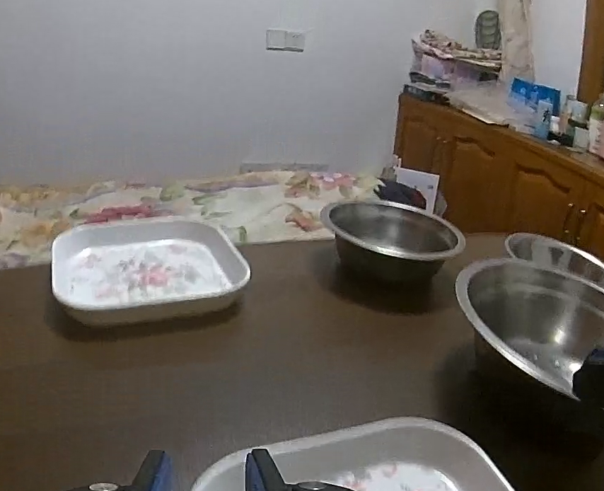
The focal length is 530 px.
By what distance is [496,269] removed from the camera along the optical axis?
14.39 inches

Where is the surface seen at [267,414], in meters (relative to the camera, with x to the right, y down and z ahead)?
(-0.018, 0.092, 0.277)

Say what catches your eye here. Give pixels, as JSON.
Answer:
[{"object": "medium bowl", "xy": [392, 237]}, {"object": "small bowl", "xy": [561, 258]}]

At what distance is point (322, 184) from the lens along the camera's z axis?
5.049ft

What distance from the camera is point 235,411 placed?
275 mm

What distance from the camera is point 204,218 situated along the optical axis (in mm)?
1275

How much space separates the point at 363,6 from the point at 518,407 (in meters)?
2.205

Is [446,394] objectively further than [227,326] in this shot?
No

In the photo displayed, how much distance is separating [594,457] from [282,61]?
2095mm

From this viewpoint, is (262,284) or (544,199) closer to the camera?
(262,284)

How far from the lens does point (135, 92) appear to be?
1965mm

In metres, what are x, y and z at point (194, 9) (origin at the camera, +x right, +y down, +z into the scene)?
(-0.387, -0.960, 1.927)

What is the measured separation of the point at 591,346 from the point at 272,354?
244mm

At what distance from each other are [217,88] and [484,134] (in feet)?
3.486

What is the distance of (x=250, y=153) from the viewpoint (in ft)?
7.394

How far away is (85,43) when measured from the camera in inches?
71.37

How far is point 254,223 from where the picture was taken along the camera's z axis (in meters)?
1.263

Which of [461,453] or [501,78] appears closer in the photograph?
[461,453]
